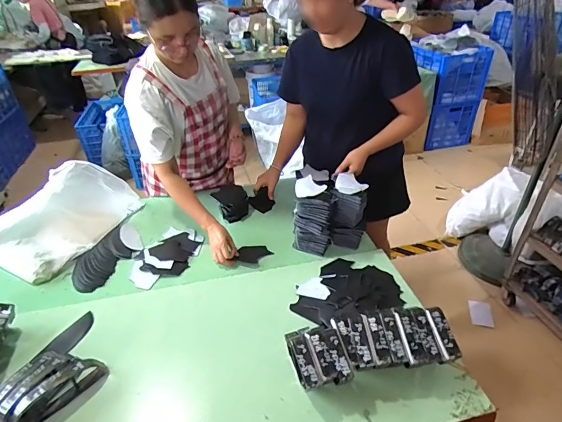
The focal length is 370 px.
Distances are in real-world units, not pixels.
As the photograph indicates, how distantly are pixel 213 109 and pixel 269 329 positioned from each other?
764 millimetres

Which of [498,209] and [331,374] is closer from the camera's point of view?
[331,374]

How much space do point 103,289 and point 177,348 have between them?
31.6 cm

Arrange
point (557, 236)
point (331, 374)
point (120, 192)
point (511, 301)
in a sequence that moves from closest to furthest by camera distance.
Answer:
point (331, 374), point (120, 192), point (557, 236), point (511, 301)

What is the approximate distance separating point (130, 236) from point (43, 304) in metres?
0.328

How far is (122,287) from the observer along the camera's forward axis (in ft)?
3.465

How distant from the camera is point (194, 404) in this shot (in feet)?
2.603

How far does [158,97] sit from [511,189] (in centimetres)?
183.8

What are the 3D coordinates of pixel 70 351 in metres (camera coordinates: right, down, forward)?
(-0.499, 0.332, 0.881)

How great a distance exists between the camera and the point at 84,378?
81.6 cm

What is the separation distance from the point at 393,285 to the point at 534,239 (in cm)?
105.3

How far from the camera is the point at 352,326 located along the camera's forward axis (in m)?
0.811

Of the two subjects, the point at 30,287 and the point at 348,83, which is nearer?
the point at 30,287

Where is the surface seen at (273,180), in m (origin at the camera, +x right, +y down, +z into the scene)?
(-0.027, -0.119, 1.425)

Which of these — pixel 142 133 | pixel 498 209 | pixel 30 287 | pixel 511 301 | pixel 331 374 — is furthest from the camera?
pixel 498 209

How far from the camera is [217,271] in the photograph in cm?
111.1

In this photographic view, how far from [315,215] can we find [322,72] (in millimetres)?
518

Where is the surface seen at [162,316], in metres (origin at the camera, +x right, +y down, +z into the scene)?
(-0.311, 0.277, 0.978)

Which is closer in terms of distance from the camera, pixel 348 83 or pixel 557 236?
pixel 348 83

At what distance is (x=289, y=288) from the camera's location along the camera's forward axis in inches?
41.10

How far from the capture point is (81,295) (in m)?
1.038

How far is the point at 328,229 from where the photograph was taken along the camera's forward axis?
1.148 metres

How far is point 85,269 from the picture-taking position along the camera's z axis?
1.120 meters
